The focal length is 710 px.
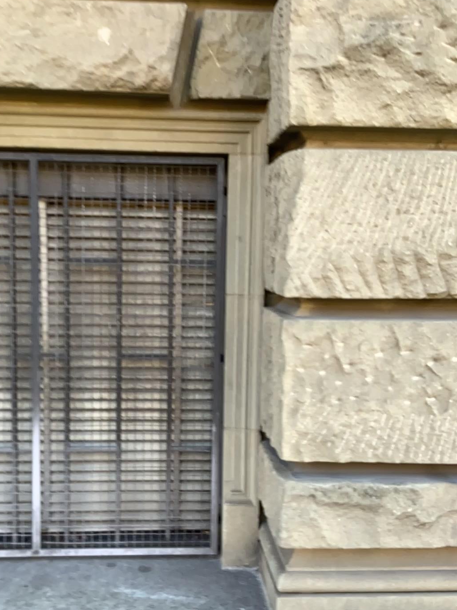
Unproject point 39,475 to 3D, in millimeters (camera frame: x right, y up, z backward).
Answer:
(-744, -672, -2779)

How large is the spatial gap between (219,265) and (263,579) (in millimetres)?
1145

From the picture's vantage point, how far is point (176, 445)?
2.80m

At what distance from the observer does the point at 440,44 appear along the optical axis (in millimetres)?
2141

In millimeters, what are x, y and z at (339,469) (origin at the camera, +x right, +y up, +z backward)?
(348, -512, -2231)

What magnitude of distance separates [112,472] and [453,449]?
1304mm

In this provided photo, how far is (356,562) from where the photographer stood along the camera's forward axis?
7.53 ft

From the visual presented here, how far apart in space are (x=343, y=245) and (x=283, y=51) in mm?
607

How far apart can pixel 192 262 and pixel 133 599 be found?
4.01 ft

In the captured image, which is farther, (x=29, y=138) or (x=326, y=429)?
(x=29, y=138)

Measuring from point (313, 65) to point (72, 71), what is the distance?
0.80m

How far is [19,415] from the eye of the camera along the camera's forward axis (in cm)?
274

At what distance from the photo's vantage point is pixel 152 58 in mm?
2376

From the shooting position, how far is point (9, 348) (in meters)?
2.71

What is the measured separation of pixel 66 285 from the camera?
107 inches

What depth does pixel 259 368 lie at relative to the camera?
261 cm

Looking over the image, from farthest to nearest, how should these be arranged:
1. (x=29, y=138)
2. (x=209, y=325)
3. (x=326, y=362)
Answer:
(x=209, y=325) → (x=29, y=138) → (x=326, y=362)

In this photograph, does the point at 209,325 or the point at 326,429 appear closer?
the point at 326,429

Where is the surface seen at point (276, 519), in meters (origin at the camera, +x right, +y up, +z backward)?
(0.16, -0.71, -2.37)

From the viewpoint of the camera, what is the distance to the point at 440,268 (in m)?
2.18

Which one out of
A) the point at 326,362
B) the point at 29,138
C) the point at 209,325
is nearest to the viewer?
the point at 326,362

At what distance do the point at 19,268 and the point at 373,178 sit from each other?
4.44 ft
